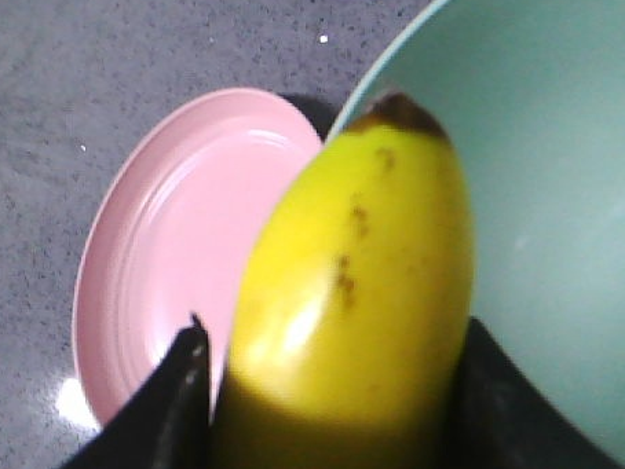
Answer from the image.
- measured distance the banana located at x=351, y=286 to the spot at pixel x=41, y=340: 415 millimetres
- the banana located at x=351, y=286 depth from viewpoint: 86 millimetres
- the spot at pixel x=127, y=413 camera range: 83 millimetres
- 3D distance between the spot at pixel x=614, y=454 and the spot at pixel x=358, y=179: 173 millimetres
- lens-to-spot at pixel x=125, y=414 distance: 83 millimetres
